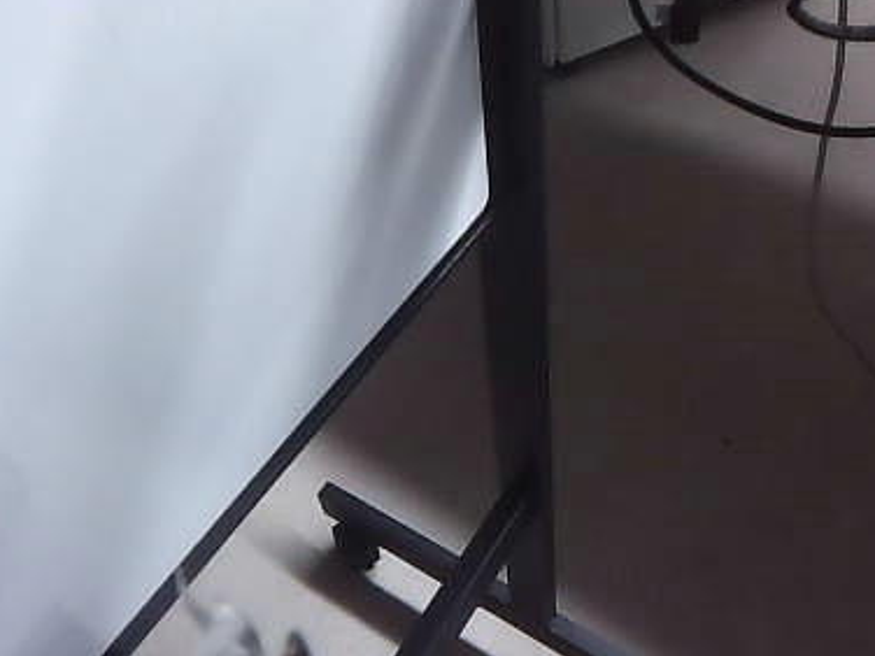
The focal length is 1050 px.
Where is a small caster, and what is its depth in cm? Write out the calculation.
Location: (359, 552)
Opposite edges: (333, 527), (373, 567)
Span in pixels = sqrt((373 - 333)**2 + (567 - 527)**2) = 57 px
Real span ~ 6.2 cm
Distance = focal length * real span / span in pixels = 1050 * 6.2 / 57 = 114.2 cm
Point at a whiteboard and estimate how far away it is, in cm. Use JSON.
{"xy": [45, 96], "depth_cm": 32.1}
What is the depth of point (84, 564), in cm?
41.5
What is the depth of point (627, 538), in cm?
118.5
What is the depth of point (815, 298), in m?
1.378
